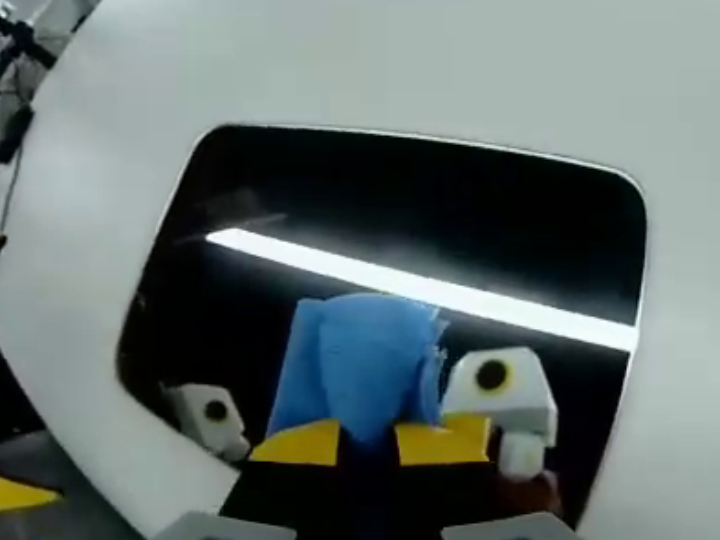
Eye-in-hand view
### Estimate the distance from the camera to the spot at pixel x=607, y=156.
13.5 cm

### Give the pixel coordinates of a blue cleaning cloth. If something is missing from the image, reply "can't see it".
x=360, y=361

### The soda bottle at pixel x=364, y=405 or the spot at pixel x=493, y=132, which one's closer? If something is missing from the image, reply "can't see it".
can't see it

